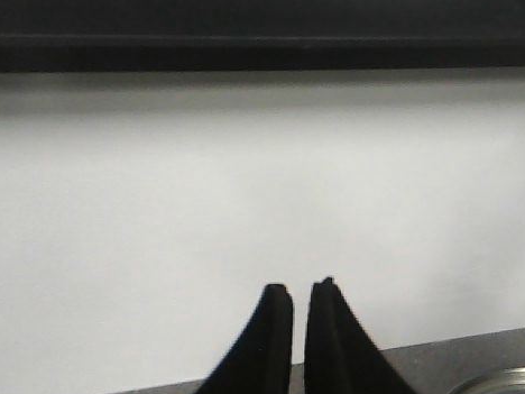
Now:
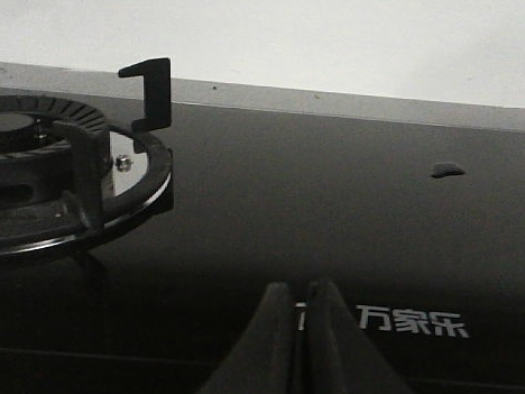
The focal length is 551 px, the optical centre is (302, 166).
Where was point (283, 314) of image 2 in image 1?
on the gripper
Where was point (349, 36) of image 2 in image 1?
[133, 341]
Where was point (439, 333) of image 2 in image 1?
out of view
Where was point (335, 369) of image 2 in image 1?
on the gripper
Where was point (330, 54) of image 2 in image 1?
[114, 362]
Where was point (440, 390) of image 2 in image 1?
out of view
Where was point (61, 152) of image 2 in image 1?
out of view
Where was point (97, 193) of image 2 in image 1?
out of view
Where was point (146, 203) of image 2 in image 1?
out of view
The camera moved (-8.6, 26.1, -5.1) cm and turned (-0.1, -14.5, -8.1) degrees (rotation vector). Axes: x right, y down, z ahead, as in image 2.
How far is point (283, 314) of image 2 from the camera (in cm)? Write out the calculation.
Same point in image 1: it moves with the camera, so can't triangulate
Depth by eye ≈ 9.7 cm
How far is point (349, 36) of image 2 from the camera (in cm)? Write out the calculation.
Same point in image 1: (133, 341)
Lens distortion: small
Without the rotation = (133, 341) rotated by (0.1, 14.5, 8.1) degrees = (256, 317)
Shift in y = 317 − 36 = 281 px
Pixels from centre = 317 − 166 = 151 px
Depth = (focal length × move down − pixels from centre × move ahead) ÷ shift = (551 × 26.1 − 151 × (-5.1)) ÷ 281 = (14381.1 − (-770.1)) ÷ 281 = 15151.2 ÷ 281 = 53.9 cm
